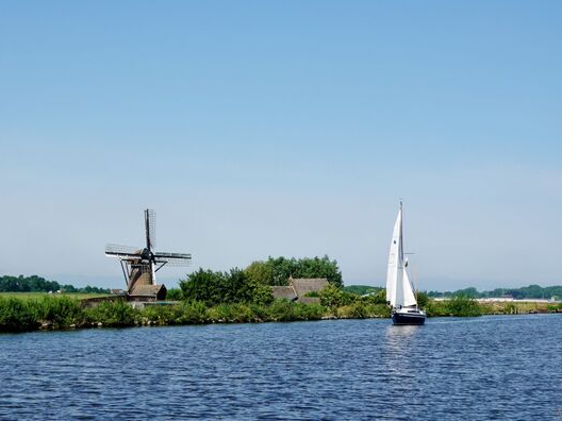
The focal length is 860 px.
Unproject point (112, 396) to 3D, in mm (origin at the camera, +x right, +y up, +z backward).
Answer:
(-8029, -8842, -40796)

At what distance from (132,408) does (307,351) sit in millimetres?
30577

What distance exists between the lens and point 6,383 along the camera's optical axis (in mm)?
44595

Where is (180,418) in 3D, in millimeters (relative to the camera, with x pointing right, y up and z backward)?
(-4105, -8494, -35057)

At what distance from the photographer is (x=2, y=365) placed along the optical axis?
52.3 meters

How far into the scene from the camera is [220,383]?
152 feet

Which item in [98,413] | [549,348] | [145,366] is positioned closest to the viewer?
[98,413]

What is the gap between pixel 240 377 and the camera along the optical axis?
48.9 metres

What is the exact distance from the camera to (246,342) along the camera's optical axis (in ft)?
246

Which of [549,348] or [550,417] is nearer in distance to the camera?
[550,417]

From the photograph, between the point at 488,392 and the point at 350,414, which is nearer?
the point at 350,414

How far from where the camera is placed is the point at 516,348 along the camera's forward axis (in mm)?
73759

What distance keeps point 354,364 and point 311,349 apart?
11.0 m

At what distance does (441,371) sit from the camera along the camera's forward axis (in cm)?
5426

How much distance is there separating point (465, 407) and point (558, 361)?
24958mm

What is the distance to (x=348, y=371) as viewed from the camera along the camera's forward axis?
174 ft

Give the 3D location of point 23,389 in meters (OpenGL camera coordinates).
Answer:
(-12.76, -8.91, -42.45)

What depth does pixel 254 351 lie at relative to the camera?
217 ft

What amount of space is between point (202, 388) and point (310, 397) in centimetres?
596

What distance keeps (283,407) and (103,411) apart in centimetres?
789

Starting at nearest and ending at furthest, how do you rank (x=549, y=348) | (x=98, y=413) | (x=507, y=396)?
(x=98, y=413)
(x=507, y=396)
(x=549, y=348)

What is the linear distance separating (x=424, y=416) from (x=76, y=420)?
1448 centimetres

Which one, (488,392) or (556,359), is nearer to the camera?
(488,392)
